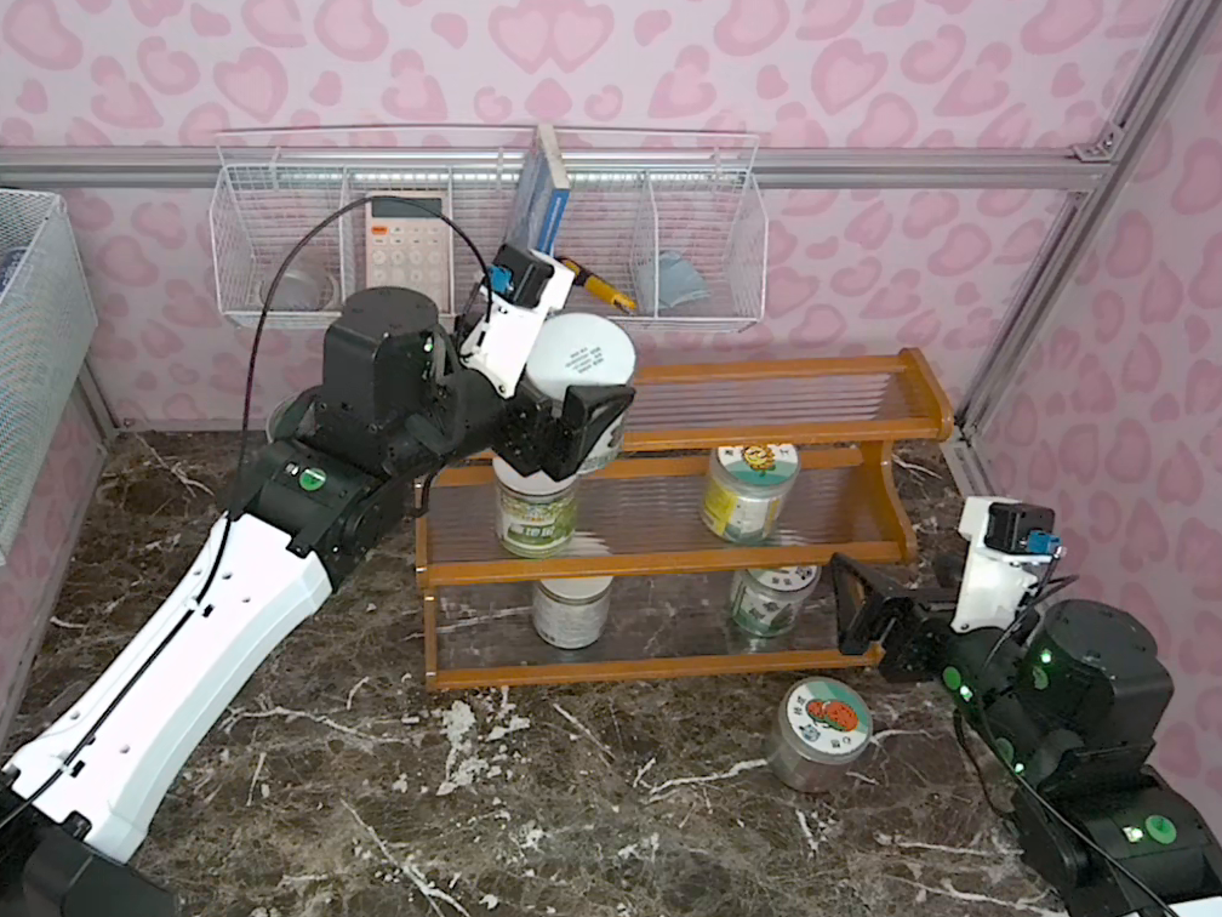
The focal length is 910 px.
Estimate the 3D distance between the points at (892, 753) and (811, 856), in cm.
14.8
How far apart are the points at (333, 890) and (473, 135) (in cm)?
76.9
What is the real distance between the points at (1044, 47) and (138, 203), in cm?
96.1
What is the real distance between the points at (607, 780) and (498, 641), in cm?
19.4
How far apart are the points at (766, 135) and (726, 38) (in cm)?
11.6
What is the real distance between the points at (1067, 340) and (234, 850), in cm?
108.9
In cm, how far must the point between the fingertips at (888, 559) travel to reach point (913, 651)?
10.7
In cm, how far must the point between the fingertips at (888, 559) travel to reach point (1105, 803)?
24.0
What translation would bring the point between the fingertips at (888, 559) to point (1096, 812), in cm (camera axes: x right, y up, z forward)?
2.5, -12.7, -20.9
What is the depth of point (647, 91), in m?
0.937
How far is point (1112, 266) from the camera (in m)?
1.008
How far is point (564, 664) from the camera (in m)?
1.010
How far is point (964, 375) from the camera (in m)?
1.210
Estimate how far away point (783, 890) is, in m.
0.845
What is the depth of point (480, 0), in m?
0.870
